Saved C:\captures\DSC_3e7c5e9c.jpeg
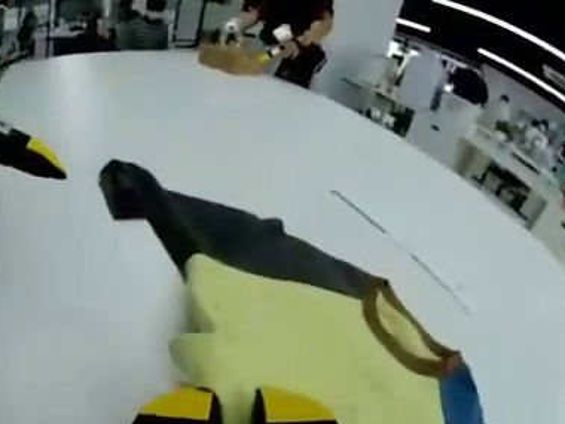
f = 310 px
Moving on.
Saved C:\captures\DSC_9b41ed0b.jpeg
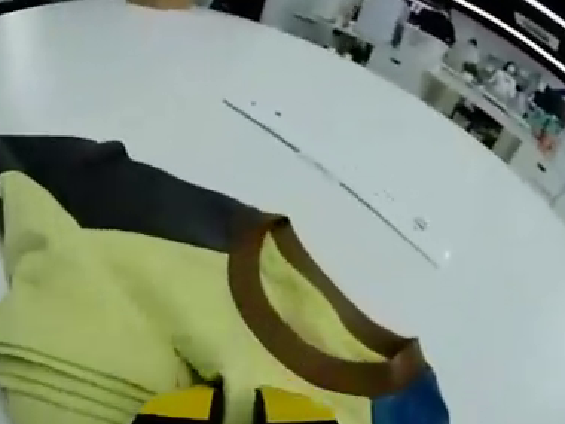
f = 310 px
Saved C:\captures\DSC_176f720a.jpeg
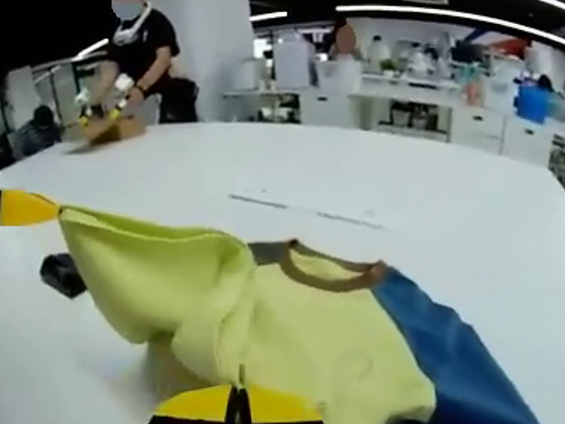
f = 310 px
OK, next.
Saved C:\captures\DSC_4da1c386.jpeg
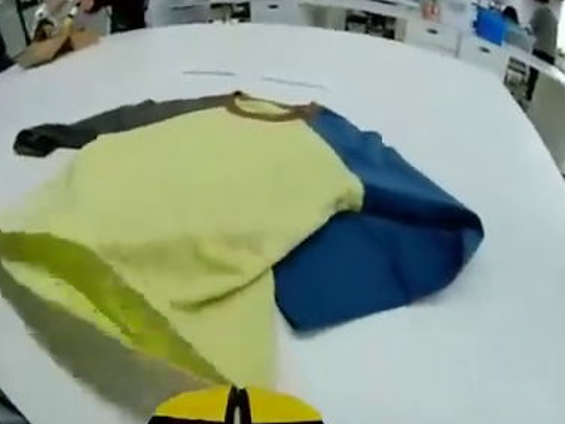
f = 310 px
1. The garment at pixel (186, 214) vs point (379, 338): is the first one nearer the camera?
No.
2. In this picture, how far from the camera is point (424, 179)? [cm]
31.2 centimeters.
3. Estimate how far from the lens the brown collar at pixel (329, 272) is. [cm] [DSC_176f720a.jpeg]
36.1 centimeters.
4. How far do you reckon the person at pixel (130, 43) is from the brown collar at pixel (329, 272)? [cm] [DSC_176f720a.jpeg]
160.6 centimeters.
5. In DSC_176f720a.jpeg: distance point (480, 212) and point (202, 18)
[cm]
286.6 centimeters.
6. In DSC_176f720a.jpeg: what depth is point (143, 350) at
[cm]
26.4 centimeters.
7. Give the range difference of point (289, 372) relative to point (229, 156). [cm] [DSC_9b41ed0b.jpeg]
-12.9 centimeters.
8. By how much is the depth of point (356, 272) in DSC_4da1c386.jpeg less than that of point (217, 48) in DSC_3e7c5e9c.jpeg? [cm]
97.4 centimeters.
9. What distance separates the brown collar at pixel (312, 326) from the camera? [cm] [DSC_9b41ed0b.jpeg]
16.2 centimeters.
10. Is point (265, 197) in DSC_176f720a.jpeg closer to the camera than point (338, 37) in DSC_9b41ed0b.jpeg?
Yes.
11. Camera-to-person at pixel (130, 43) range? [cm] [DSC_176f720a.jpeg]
134.4 centimeters.
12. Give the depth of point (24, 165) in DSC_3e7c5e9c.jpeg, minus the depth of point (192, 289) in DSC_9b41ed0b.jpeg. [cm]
3.7 centimeters.
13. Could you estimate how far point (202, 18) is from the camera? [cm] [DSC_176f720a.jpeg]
246.7 centimeters.
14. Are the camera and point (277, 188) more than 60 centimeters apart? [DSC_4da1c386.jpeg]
No.
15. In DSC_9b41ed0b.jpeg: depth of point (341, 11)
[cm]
203.9 centimeters.
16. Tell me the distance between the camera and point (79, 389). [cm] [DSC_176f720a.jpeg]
21.3 centimeters.
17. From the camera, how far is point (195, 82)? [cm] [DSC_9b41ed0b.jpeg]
38.8 centimeters.
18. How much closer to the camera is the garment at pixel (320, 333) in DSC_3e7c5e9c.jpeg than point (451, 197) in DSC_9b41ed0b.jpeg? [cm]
9.9 centimeters.
